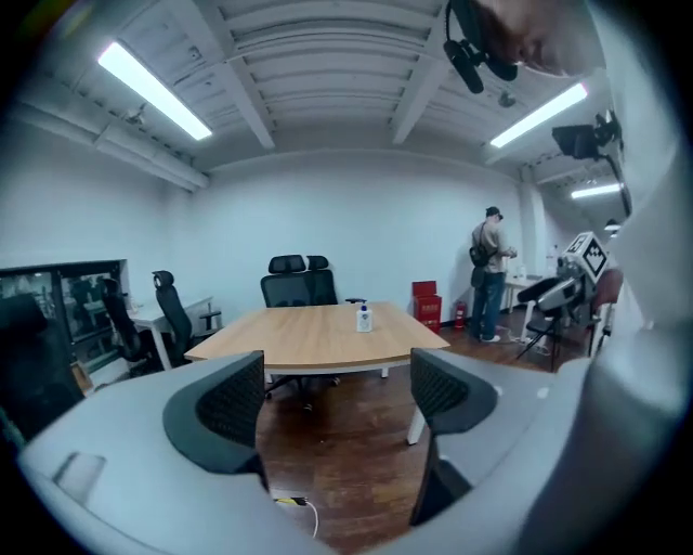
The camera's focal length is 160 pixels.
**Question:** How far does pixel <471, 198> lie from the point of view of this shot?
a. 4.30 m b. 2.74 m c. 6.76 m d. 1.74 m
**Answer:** d

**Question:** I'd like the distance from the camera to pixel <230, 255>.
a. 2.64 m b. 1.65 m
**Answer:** b

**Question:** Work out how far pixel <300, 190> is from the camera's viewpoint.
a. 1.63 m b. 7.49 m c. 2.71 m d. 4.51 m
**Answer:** a

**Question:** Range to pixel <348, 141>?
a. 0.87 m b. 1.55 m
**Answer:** b

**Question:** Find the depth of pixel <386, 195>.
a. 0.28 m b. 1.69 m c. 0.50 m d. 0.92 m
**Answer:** b

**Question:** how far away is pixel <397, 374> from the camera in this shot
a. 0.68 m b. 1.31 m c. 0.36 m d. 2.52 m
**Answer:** b

